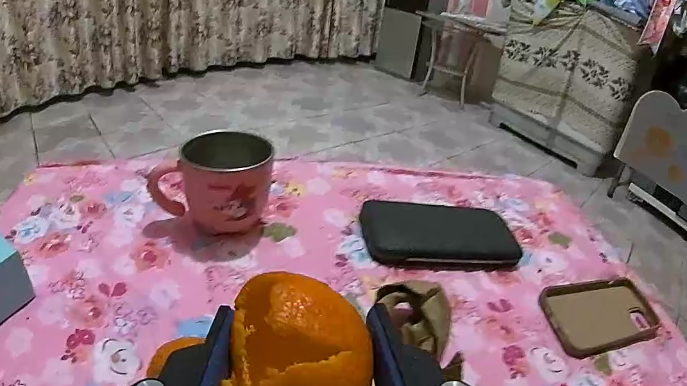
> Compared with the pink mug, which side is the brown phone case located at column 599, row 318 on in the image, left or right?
right
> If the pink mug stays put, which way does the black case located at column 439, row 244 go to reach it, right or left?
left
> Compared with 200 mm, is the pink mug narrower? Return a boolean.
true
